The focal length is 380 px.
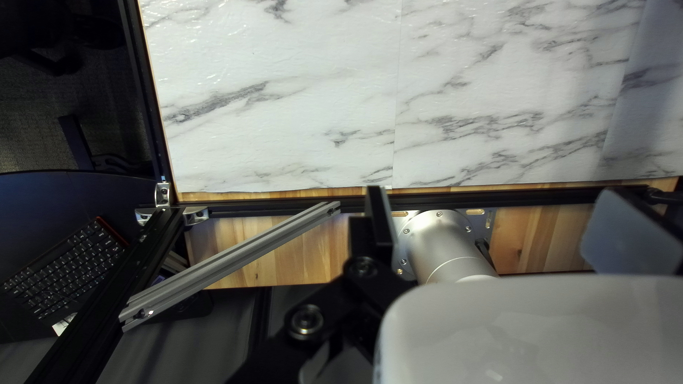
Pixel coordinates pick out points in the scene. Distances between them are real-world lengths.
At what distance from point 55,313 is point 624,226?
1.009 meters

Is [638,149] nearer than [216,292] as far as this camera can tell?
Yes

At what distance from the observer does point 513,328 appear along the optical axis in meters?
0.067

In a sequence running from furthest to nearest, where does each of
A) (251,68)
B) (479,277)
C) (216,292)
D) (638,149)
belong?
(216,292), (638,149), (251,68), (479,277)

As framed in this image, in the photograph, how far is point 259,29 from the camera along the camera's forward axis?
1.479ft

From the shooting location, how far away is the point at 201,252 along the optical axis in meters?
0.581

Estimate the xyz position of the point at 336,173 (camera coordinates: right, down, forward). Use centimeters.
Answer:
(0.5, -2.7, 53.6)

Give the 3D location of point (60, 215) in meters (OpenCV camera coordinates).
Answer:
(-0.531, 0.044, 0.733)

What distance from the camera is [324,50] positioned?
1.530 ft

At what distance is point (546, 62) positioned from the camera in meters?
0.492

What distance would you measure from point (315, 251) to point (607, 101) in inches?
18.45

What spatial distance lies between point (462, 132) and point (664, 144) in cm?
30.8

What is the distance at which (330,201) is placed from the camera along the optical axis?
1.774 ft

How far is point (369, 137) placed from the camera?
20.38 inches

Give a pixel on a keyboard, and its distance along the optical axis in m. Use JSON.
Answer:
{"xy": [64, 270], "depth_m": 0.769}

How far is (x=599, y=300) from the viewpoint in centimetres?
7.2

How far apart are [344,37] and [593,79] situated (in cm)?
34.2

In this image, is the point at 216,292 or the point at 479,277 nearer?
the point at 479,277
